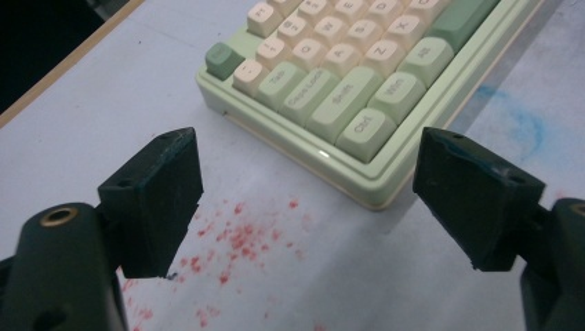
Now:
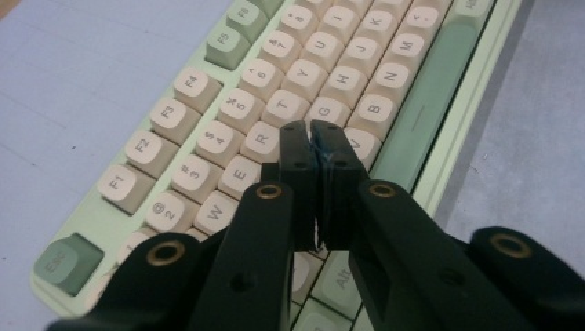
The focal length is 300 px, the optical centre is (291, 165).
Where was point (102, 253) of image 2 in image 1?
[244, 58]
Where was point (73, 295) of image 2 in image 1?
[222, 80]
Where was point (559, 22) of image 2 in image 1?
out of view
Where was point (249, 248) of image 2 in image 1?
on the gripper
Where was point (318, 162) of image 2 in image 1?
on the gripper
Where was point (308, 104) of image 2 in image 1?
out of view
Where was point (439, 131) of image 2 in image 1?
out of view
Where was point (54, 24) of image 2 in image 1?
out of view
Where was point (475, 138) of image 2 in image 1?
out of view
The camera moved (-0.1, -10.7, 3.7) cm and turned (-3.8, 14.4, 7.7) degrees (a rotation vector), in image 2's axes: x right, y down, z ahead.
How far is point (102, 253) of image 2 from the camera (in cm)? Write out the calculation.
Same point in image 1: (244, 58)
Lens distortion: small
Corrected for the turn = (244, 58) rotated by (3.8, -14.4, -7.7) degrees = (142, 38)
Shift in y = 38 - 253 = -215 px
Pixels from centre = 38 - 165 = -127 px
Depth = (focal length × move down - pixels from centre × move ahead) / shift = (300 × (-10.7) - (-127) × 3.7) / (-215) = (-3210 - (-469.9)) / (-215) = -2740.1 / (-215) = 12.7 cm
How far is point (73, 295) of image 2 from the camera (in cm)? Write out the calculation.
Same point in image 1: (222, 80)
Lens distortion: small
Corrected for the turn = (222, 80) rotated by (3.8, -14.4, -7.7) degrees = (119, 65)
Shift in y = 65 - 295 = -230 px
Pixels from centre = 65 - 165 = -100 px
Depth = (focal length × move down - pixels from centre × move ahead) / shift = (300 × (-10.7) - (-100) × 3.7) / (-230) = (-3210 - (-370)) / (-230) = -2840 / (-230) = 12.3 cm
